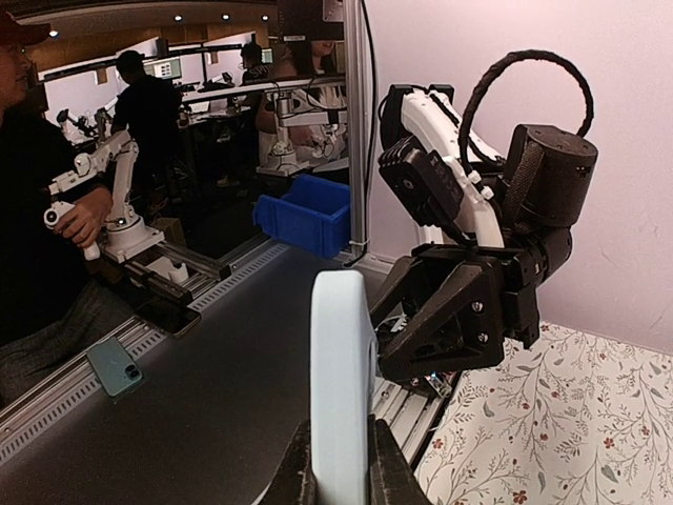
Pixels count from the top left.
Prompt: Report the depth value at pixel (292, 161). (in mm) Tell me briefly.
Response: The range from the camera to pixel (292, 161) is 1282mm.

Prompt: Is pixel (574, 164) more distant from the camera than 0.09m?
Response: Yep

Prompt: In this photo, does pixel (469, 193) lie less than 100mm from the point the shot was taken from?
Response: Nope

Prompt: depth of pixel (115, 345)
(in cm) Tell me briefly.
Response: Seen from the camera, pixel (115, 345) lies at a depth of 55.4cm.

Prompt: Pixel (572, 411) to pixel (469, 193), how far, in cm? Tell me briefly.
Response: The 3D distance between pixel (572, 411) and pixel (469, 193) comes to 41.5cm.

